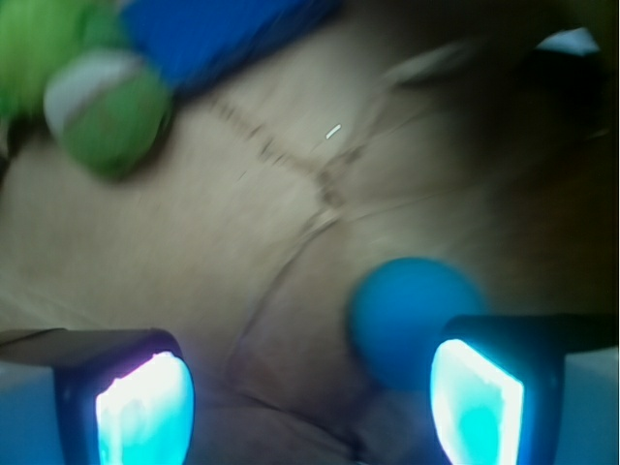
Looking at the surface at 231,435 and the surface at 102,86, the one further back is the surface at 231,435.
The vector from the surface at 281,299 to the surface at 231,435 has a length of 55 mm.
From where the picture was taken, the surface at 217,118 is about 111 mm away.
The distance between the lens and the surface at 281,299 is 114 mm.
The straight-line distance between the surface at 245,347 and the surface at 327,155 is 75 mm.
